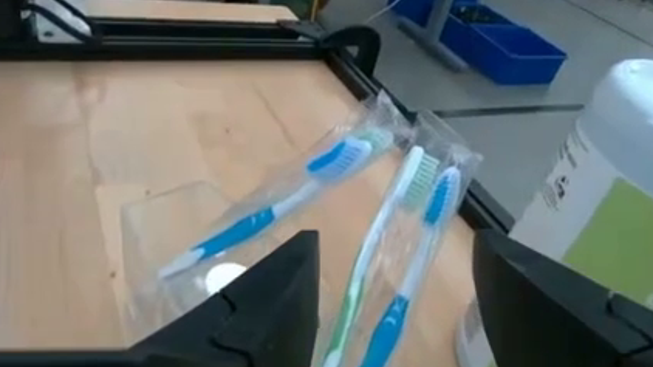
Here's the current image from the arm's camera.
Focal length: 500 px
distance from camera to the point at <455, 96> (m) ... 2.644
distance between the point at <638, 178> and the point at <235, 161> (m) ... 0.332
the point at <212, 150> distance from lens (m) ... 0.464
